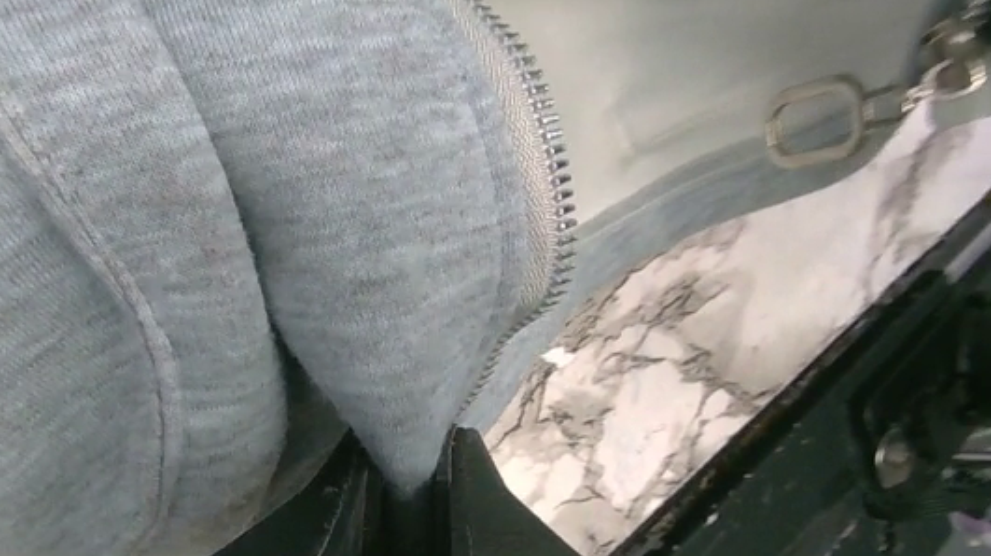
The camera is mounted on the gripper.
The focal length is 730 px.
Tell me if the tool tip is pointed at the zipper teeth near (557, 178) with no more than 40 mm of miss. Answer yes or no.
No.
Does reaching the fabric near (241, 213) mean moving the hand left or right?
That's left.
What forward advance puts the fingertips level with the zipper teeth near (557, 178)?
Close to 0.011 m.
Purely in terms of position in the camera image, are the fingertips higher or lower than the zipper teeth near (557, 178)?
In the camera image, the fingertips appear lower than the zipper teeth near (557, 178).
